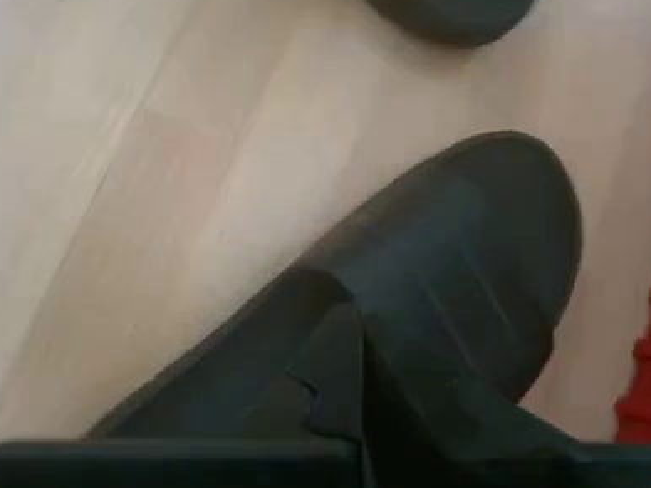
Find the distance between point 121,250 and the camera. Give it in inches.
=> About 8.8 in.
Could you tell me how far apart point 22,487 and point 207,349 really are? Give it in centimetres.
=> Straight line: 17.3 cm.
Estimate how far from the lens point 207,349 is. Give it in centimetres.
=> About 20.4 cm.
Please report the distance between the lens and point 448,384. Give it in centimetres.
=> Close to 7.2 cm.
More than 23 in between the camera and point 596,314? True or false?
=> False.
